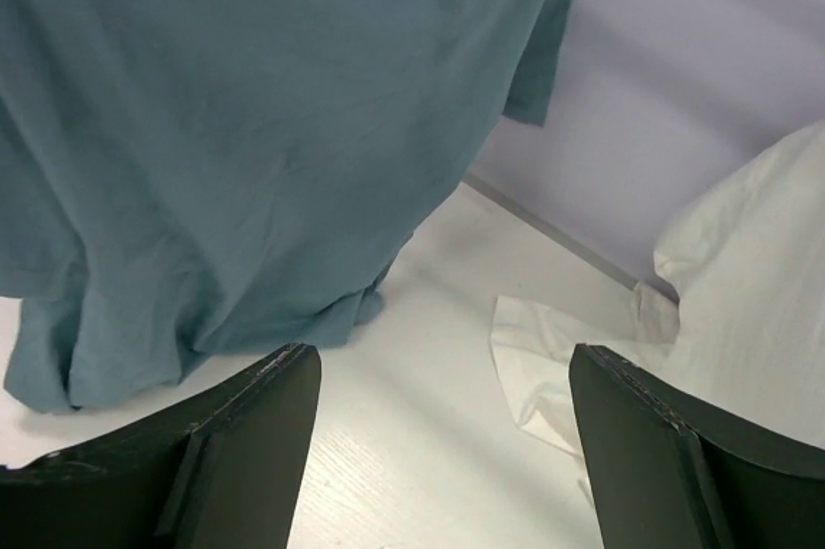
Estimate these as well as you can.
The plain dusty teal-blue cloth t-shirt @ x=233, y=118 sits 29 cm from the gripper's fingertips.
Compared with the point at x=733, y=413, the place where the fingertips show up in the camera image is higher.
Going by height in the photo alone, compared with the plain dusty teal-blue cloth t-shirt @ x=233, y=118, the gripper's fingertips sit lower.
